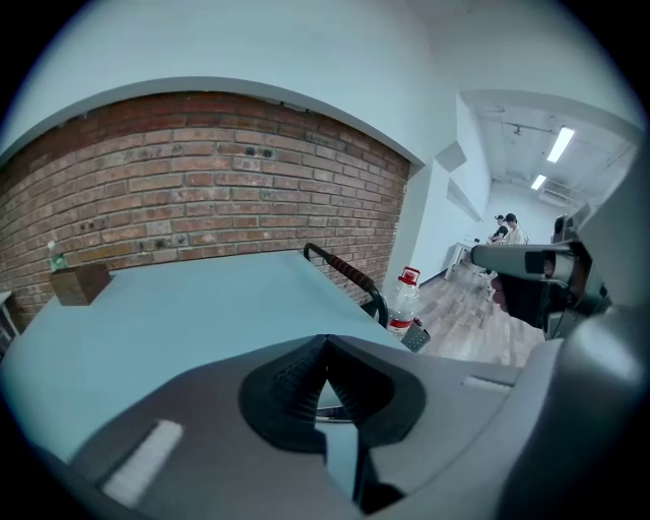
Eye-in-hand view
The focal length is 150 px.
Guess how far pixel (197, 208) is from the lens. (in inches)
18.7
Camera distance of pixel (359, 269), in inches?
44.4
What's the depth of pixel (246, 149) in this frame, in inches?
19.1
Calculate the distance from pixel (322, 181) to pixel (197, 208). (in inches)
22.4
